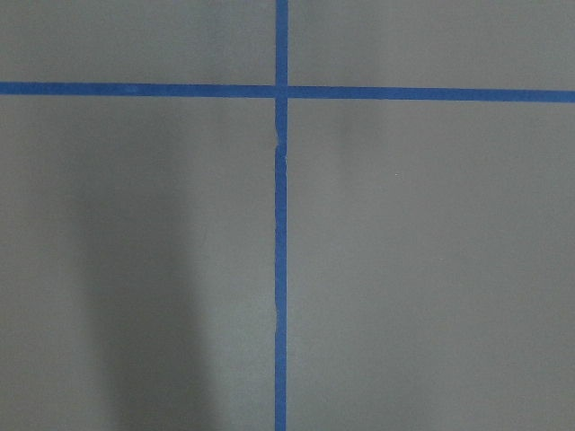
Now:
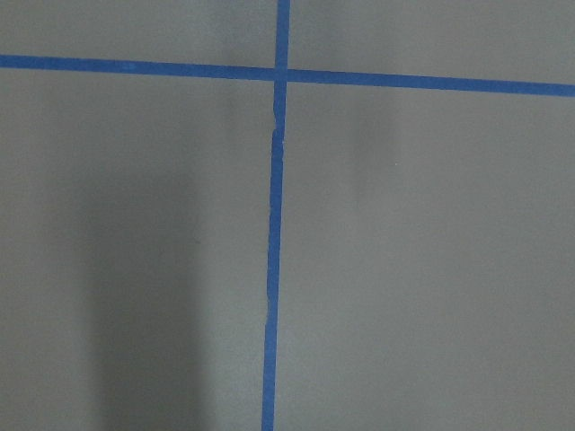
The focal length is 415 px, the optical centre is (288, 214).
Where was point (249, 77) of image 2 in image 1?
[250, 95]
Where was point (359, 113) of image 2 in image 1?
[359, 126]
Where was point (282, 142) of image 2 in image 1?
[285, 157]
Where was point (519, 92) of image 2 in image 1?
[513, 99]
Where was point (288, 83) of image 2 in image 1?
[289, 100]
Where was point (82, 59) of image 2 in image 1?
[84, 84]
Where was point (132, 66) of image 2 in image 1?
[135, 89]
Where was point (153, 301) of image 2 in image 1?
[166, 315]
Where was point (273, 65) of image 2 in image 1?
[274, 83]
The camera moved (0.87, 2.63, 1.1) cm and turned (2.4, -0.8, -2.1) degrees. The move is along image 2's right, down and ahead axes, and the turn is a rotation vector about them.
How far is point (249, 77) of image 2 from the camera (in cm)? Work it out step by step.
Match in image 1: (250, 95)
Lens distortion: small
With the camera's turn undone = (250, 95) rotated by (-2.4, 0.8, 2.1) degrees = (260, 113)
Parallax in y = 113 - 77 = 36 px
Pixels from centre = 113 - 214 = -101 px
Depth = (focal length * move down - pixels from centre * move ahead) / parallax = (415 * 2.63 - (-101) * 1.1) / 36 = (1091.45 - (-111.1)) / 36 = 1202.55 / 36 = 33.4 cm
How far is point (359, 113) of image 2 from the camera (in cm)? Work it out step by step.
Match in image 1: (359, 126)
Lens distortion: small
With the camera's turn undone = (359, 126) rotated by (-2.4, 0.8, 2.1) degrees = (367, 147)
Parallax in y = 147 - 113 = 34 px
Pixels from centre = 147 - 214 = -67 px
Depth = (focal length * move down - pixels from centre * move ahead) / parallax = (415 * 2.63 - (-67) * 1.1) / 34 = (1091.45 - (-73.7)) / 34 = 1165.15 / 34 = 34.3 cm
